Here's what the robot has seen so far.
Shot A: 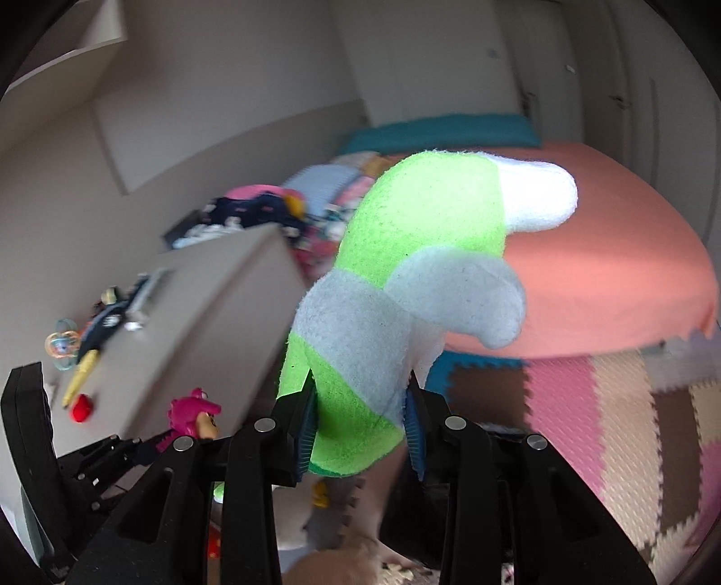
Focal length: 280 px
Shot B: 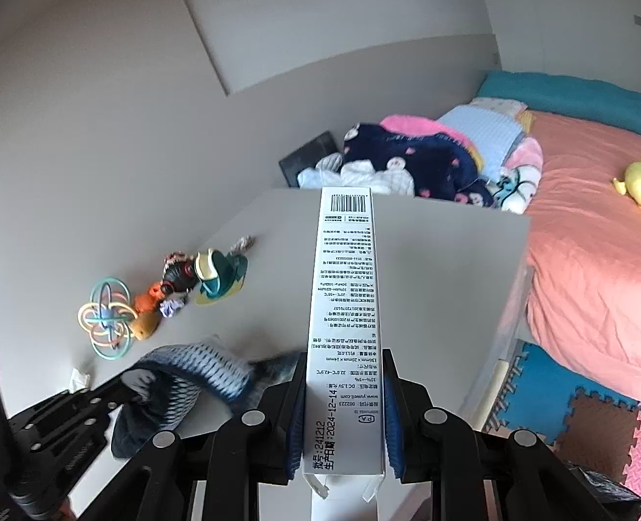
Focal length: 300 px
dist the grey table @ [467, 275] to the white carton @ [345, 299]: 18.8 centimeters.
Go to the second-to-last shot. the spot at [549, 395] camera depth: 74.3 centimeters.
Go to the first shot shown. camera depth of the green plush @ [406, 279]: 11.5 centimeters.
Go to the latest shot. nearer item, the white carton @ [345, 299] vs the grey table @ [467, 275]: The white carton.
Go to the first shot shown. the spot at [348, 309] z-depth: 11.5 centimeters.
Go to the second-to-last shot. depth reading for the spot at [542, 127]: 251.7 centimeters.
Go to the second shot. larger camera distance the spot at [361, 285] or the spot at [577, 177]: The spot at [577, 177].
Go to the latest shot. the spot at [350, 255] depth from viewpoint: 13.1 centimeters.
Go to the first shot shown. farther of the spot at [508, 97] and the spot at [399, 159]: The spot at [508, 97].
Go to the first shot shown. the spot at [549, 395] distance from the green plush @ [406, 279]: 94.2 centimeters.
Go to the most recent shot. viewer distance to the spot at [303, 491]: 16.4 centimeters.
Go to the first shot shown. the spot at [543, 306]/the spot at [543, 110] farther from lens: The spot at [543, 110].
